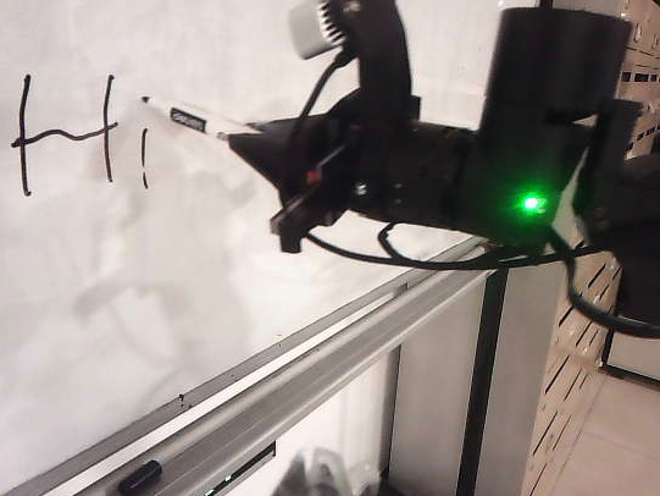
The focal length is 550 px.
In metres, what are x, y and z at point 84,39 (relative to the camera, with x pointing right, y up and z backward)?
(-0.150, 0.128, -0.353)

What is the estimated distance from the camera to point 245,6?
446 millimetres

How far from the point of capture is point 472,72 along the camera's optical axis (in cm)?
82.6

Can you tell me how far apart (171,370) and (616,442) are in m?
2.050

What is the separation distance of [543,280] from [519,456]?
0.469 metres

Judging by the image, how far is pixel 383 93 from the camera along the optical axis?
0.961 feet

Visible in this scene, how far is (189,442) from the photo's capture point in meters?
0.500

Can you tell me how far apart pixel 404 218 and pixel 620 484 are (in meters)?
1.954

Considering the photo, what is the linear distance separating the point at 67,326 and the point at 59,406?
0.061 meters

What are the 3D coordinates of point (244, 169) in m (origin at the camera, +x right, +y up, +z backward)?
(-0.075, 0.069, -0.492)

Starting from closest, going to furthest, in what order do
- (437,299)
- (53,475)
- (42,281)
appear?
1. (42,281)
2. (53,475)
3. (437,299)

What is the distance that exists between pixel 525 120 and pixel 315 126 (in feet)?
0.375

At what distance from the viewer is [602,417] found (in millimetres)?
2160

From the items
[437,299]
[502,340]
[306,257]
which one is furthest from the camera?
[502,340]

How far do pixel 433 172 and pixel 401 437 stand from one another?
1.387 m

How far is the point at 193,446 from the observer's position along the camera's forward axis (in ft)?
1.636

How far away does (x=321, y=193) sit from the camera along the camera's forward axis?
0.980 feet

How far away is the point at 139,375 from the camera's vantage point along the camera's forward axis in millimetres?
460

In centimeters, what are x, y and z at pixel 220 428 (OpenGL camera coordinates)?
(-10.2, -16.8, -52.2)

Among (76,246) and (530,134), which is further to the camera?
(76,246)

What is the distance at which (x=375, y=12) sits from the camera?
0.898 ft

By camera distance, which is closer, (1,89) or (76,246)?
(1,89)

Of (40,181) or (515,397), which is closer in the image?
(40,181)
